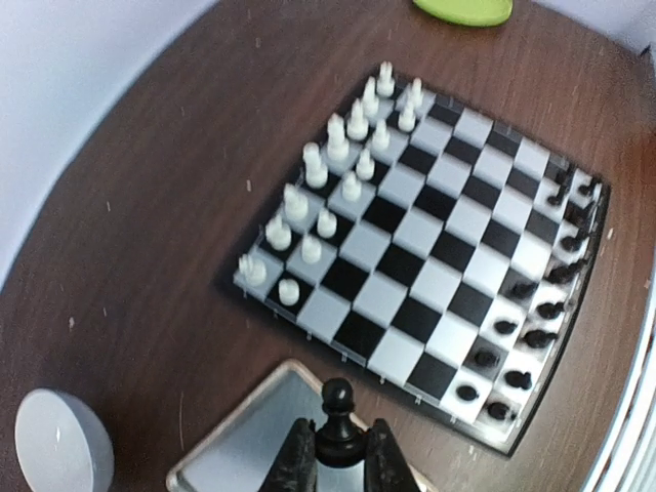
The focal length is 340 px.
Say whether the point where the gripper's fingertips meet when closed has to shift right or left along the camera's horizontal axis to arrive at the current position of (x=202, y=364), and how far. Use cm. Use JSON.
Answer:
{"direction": "left", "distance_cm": 11.8}

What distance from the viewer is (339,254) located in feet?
0.904

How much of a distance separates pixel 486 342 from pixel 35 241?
53.3 centimetres

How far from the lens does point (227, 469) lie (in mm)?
245

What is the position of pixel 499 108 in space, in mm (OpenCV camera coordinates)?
(177, -161, 325)

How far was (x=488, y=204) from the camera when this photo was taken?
0.906ft

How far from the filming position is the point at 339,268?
273 millimetres

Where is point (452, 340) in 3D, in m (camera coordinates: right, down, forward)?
(0.088, 0.064, 0.247)

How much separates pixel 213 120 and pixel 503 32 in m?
0.397

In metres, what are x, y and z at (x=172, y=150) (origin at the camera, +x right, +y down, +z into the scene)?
(-0.186, -0.119, 0.348)

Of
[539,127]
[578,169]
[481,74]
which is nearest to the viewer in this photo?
[578,169]

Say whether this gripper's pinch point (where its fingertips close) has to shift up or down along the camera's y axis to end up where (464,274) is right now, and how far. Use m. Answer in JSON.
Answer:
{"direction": "up", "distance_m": 0.038}

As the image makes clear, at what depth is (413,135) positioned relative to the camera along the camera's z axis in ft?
0.993

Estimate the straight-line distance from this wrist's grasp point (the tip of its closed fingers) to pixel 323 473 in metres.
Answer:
0.190

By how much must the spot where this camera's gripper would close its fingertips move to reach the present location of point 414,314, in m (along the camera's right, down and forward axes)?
(0.058, -0.009, 0.163)

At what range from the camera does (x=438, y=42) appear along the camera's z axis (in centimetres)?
36.3

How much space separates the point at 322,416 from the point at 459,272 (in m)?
0.158

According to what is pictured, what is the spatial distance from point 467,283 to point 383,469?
21.6cm

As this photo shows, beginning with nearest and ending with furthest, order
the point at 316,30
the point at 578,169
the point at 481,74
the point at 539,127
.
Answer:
the point at 578,169
the point at 539,127
the point at 481,74
the point at 316,30

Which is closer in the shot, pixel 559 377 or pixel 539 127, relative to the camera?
pixel 559 377

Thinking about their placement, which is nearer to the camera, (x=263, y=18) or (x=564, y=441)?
(x=564, y=441)

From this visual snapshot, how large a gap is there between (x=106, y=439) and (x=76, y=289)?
6.77 inches

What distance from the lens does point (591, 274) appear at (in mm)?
264

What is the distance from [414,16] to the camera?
0.382 meters

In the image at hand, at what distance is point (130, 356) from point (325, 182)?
9.75 inches

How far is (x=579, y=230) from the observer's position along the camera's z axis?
261 mm

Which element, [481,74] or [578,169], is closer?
[578,169]
